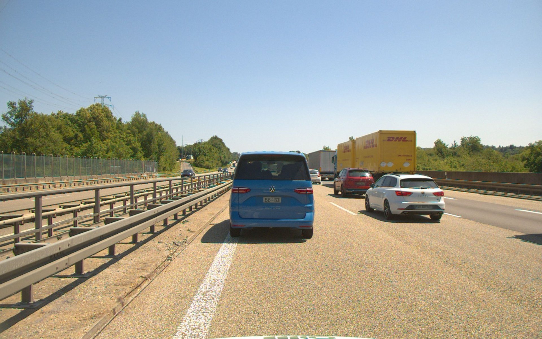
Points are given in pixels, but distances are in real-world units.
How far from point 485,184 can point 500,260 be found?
26.4 meters

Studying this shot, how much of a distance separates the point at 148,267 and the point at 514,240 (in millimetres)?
8106

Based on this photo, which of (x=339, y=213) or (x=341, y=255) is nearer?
(x=341, y=255)

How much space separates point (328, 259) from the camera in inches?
308

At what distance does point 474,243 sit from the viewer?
9.84 metres

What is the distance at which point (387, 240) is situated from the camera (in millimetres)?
10000

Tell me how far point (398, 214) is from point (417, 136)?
17.7 meters

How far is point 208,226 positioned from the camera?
39.7 feet

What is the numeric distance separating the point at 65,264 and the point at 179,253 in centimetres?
360

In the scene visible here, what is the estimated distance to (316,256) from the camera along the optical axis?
8.10 metres

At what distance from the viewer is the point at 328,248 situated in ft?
29.7

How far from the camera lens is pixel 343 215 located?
15408mm

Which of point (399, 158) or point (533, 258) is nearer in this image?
point (533, 258)

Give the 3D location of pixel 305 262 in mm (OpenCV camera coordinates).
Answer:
(512, 1529, 7654)

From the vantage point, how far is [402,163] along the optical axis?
30.5 metres

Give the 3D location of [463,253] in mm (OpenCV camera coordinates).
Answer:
(3549, 1564, 8611)

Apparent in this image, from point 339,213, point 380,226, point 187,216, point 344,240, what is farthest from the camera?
point 339,213

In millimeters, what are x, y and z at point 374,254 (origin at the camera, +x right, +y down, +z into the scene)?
(1806, 1530, 8327)

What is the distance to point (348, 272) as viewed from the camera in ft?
22.4

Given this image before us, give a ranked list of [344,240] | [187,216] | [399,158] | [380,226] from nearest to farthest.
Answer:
1. [344,240]
2. [380,226]
3. [187,216]
4. [399,158]

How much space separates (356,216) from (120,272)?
10.3 m

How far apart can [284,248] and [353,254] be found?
4.57ft

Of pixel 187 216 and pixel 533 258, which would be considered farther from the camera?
pixel 187 216
